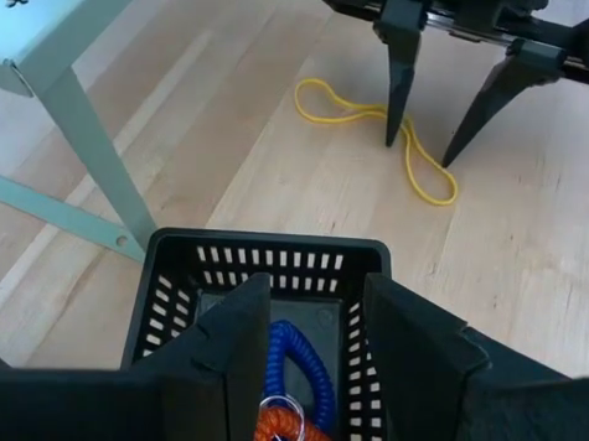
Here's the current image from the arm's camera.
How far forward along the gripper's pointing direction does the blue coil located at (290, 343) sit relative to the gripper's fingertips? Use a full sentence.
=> Counting only the direction the gripper points, the blue coil located at (290, 343) is ahead of the jaw tips by 0.07 metres.
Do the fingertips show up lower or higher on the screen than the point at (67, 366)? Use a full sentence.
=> In the image, the fingertips appear higher than the point at (67, 366).
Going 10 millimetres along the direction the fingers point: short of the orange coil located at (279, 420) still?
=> Yes.
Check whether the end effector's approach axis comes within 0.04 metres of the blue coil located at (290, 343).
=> No.
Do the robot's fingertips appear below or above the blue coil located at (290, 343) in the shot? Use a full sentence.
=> In the shot, the robot's fingertips are above the blue coil located at (290, 343).
